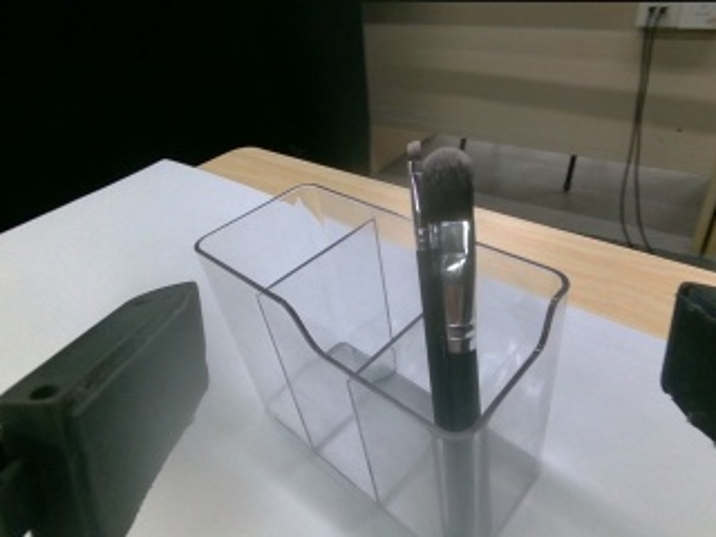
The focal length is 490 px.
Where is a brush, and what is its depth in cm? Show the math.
Position in the image: (446, 294)
Opposite edges: (420, 288), (476, 284)
Span in the image = sqrt((476 - 420)^2 + (288 - 284)^2) = 56 px
Physical span ≈ 1.9 cm
Distance = focal length * physical span / span in the image = 490 * 1.9 / 56 = 16.6 cm
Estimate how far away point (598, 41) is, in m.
1.165
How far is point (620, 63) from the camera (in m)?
1.160
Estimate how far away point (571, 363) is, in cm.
24.6
